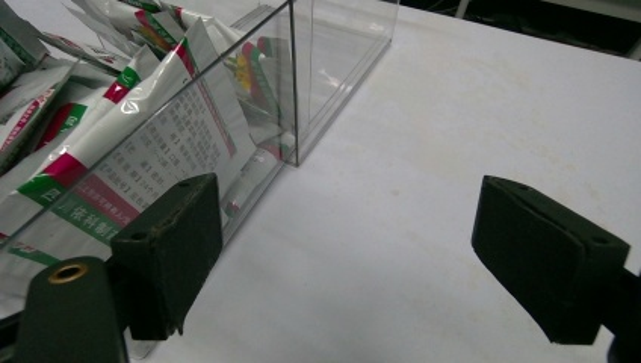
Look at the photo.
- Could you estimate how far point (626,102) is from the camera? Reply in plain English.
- The camera is 279 mm from point (626,102).
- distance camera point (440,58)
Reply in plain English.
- Estimated at 310 mm.
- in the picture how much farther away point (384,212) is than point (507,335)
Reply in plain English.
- Just about 40 mm.
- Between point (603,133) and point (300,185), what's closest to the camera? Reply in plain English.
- I'd say point (300,185).
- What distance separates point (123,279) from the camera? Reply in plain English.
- The camera is 62 mm from point (123,279).
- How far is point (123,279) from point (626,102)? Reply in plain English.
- Close to 379 mm.
